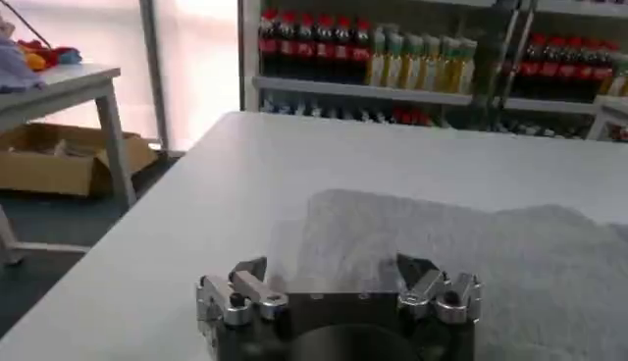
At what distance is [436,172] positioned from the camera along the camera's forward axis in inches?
16.98

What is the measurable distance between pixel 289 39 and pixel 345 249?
115.5cm

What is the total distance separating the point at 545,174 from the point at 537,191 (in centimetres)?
7.7

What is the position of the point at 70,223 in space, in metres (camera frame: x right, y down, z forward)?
(-1.186, 0.186, 1.554)

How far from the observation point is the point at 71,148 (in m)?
1.906

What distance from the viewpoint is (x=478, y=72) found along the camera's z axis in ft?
4.199

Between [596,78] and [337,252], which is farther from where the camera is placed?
[596,78]

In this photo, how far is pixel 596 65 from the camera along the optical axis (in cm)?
128.1

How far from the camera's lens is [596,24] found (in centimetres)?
150.9

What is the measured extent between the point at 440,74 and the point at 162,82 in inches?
60.63

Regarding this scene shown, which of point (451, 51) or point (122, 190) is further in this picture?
point (451, 51)

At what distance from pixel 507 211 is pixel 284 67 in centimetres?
113.3

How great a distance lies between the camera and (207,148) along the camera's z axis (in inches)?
17.19

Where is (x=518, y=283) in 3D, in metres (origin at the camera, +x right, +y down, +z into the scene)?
(0.150, 0.073, 0.237)

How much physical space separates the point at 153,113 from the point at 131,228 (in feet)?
6.466

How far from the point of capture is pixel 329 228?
0.932 ft

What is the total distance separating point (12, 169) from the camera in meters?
1.659

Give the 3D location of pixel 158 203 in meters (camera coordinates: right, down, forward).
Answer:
(-0.151, 0.018, 0.310)

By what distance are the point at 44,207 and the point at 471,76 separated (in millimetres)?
2120

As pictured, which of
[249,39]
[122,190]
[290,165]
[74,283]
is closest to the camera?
[74,283]

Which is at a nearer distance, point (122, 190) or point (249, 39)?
point (122, 190)

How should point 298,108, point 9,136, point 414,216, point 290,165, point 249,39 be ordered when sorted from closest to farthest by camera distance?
point 414,216 < point 290,165 < point 249,39 < point 298,108 < point 9,136

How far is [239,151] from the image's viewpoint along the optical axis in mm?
439
